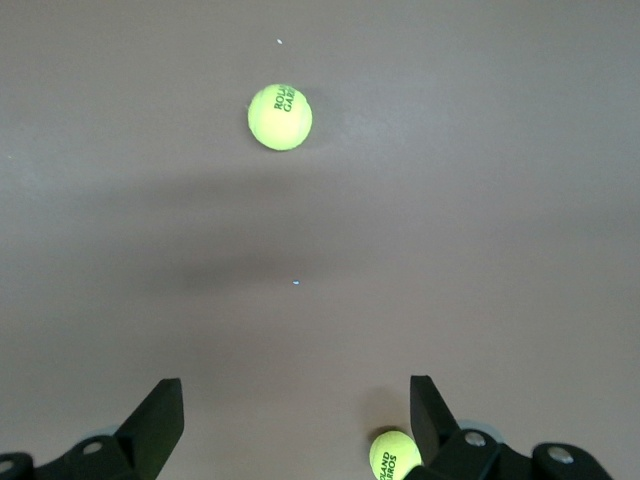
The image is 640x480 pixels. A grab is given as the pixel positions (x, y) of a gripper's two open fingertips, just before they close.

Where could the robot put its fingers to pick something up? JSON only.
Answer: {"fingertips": [[248, 143], [313, 93]]}

